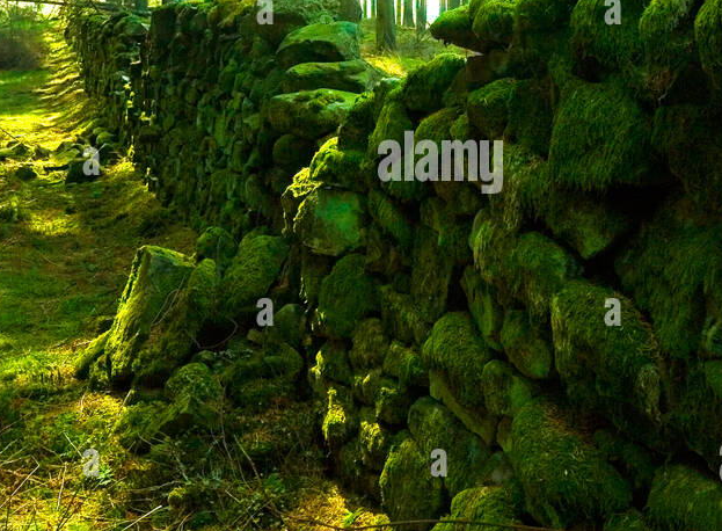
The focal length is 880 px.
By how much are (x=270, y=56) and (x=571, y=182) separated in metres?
4.34

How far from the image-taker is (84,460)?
469 cm

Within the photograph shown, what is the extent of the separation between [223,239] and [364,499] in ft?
8.57

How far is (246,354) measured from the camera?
520cm

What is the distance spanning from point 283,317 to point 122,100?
8.11 metres

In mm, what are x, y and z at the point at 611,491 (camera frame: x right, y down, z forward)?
(757, 678, 2634)

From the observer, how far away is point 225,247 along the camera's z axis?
6250 millimetres

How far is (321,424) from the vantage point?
15.6 ft

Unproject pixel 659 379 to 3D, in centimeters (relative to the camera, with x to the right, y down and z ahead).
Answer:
(85, 33, 246)

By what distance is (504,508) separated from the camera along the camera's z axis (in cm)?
313

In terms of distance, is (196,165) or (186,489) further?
(196,165)

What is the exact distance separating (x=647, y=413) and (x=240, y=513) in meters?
2.28

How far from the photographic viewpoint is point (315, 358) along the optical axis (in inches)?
196

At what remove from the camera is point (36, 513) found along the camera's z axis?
14.1 feet

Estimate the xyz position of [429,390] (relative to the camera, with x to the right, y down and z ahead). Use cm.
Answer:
(31, 56, 398)

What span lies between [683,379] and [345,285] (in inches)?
98.0

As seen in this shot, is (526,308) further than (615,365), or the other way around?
(526,308)

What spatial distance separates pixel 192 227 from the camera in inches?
321

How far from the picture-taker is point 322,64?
20.0ft

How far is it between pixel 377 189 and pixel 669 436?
2360 mm

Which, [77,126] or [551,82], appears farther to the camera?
[77,126]

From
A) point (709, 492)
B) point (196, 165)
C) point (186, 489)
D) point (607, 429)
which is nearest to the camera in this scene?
point (709, 492)

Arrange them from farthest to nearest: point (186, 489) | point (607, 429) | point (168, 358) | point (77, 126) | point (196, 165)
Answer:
point (77, 126), point (196, 165), point (168, 358), point (186, 489), point (607, 429)
